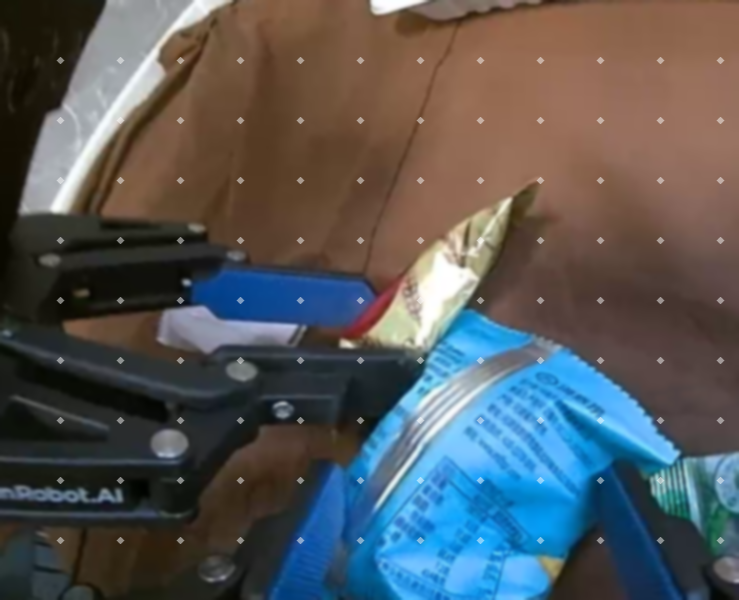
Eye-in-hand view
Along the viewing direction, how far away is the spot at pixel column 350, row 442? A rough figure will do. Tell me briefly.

172 millimetres or so.

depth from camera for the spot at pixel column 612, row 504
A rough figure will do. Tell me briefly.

90 millimetres or so.

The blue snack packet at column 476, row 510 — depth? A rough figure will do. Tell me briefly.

Estimated at 99 millimetres.

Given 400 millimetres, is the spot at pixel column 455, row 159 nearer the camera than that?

yes

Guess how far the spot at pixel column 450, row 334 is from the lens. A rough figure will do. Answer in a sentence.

Its depth is about 128 millimetres.

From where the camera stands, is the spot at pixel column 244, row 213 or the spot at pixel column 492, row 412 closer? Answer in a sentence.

The spot at pixel column 492, row 412 is nearer.

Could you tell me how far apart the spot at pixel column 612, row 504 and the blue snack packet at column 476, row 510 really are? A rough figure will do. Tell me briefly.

~29 millimetres

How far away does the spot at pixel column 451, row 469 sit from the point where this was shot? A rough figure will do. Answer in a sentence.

The camera is 101 millimetres from the spot at pixel column 451, row 469.

